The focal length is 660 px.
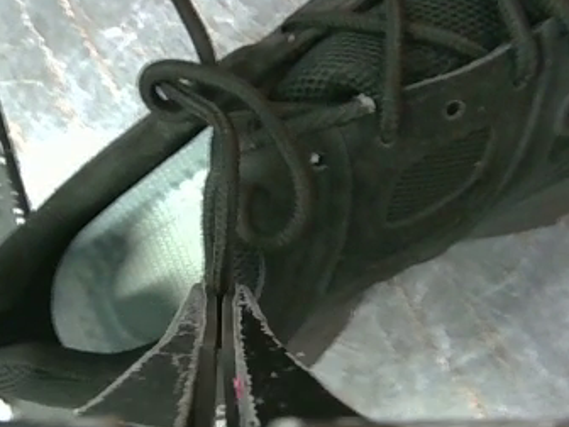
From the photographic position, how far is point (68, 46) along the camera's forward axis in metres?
0.330

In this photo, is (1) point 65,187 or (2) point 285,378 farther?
(1) point 65,187

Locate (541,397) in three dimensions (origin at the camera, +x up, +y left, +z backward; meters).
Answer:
(-0.058, -0.081, -0.216)

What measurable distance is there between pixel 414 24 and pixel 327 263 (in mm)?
58

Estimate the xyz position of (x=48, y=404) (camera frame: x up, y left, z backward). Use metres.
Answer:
(-0.054, 0.066, -0.181)

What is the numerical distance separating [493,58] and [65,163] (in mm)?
240

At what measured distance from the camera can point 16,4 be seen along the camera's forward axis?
35.3 centimetres

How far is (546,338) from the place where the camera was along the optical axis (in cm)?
21.7

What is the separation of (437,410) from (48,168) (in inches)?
8.62

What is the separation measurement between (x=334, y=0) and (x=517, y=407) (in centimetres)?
14.2

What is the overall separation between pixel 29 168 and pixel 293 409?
0.293 metres

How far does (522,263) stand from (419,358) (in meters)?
0.048

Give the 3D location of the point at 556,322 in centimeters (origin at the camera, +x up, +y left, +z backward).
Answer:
(-3.5, -8.5, -21.6)

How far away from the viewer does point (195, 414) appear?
8.0cm

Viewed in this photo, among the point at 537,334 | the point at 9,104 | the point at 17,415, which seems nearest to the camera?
the point at 537,334

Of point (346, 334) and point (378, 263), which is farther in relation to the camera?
point (346, 334)

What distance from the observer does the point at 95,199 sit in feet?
0.628

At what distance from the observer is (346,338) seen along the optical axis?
0.248m

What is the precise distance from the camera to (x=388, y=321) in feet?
0.791

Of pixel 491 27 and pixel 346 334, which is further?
pixel 346 334

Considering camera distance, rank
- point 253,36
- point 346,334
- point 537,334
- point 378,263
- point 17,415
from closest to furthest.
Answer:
point 378,263, point 537,334, point 346,334, point 253,36, point 17,415

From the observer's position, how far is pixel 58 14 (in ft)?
1.101

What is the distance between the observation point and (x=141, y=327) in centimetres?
22.5
